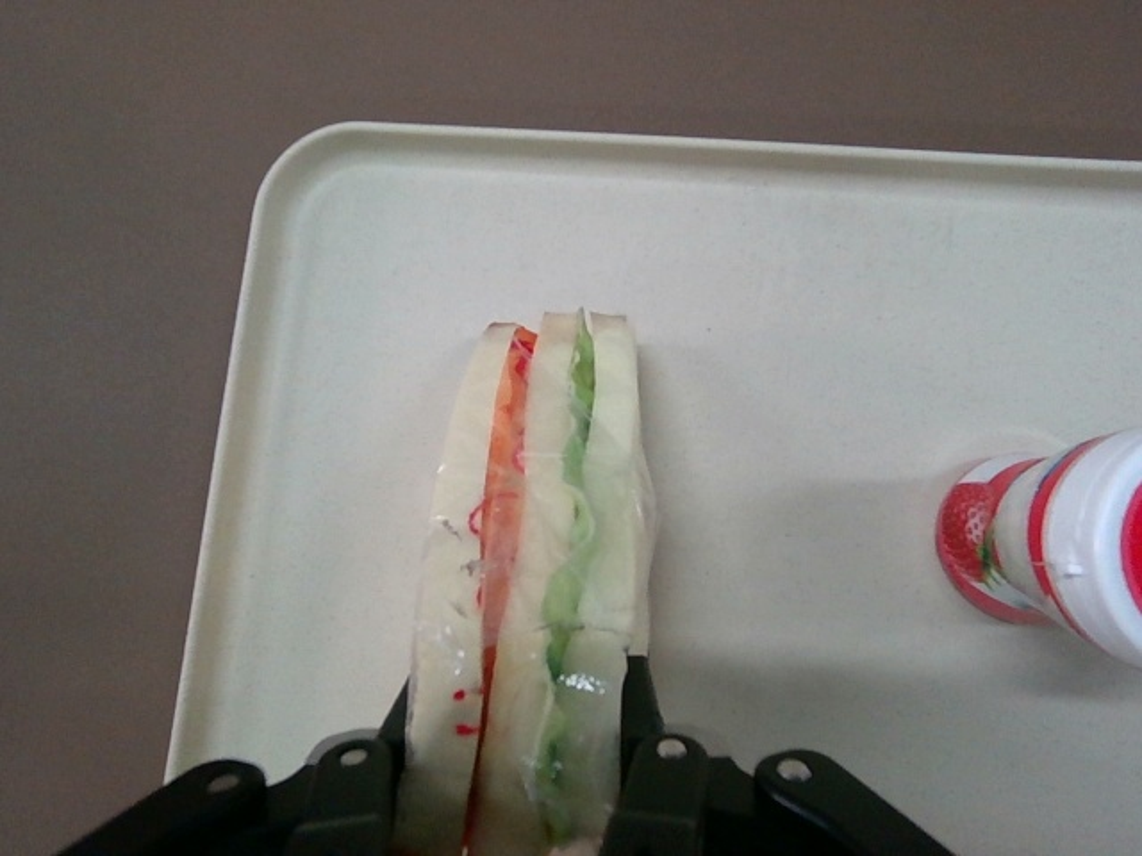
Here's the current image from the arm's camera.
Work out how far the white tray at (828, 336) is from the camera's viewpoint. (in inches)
The image puts the white tray at (828, 336) at a depth of 8.8in.
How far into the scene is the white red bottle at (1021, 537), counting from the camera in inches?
The white red bottle at (1021, 537) appears at a camera distance of 6.3in.
